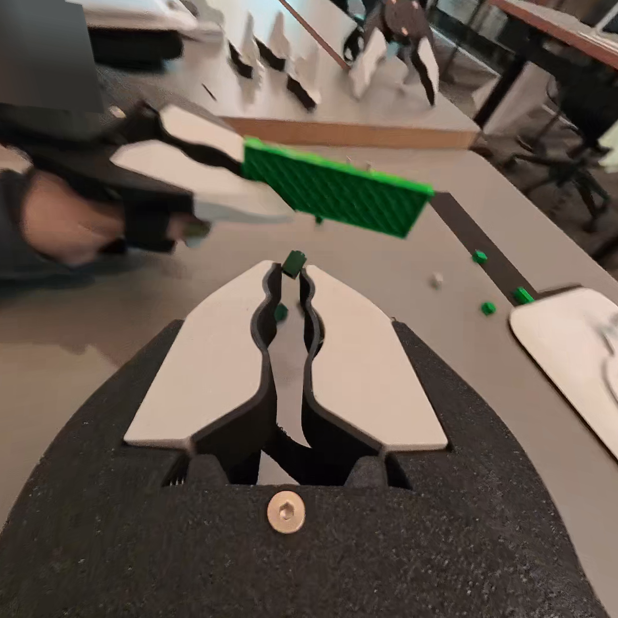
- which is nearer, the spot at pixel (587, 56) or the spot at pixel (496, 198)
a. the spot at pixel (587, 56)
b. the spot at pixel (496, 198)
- b
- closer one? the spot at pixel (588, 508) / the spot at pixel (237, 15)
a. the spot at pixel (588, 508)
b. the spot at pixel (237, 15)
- a
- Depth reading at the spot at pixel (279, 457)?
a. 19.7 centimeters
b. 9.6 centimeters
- a
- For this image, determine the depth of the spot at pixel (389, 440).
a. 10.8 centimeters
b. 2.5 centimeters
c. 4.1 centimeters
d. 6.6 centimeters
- d
